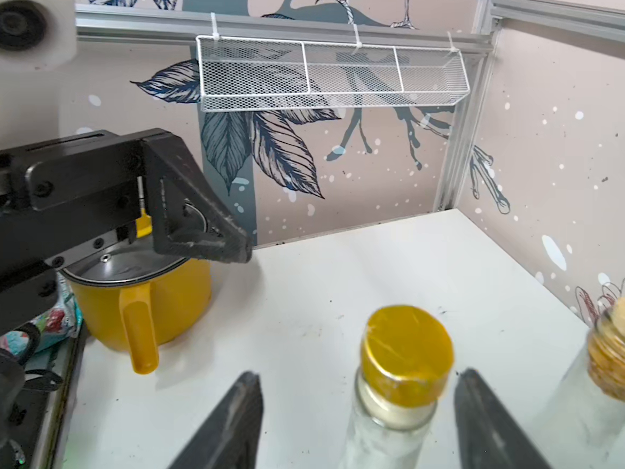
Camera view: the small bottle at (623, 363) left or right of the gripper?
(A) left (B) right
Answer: B
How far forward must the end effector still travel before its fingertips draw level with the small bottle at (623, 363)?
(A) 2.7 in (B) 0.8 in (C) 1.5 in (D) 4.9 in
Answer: C
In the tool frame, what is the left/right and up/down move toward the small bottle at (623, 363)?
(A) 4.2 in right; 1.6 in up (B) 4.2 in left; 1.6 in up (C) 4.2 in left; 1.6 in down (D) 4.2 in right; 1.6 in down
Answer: D
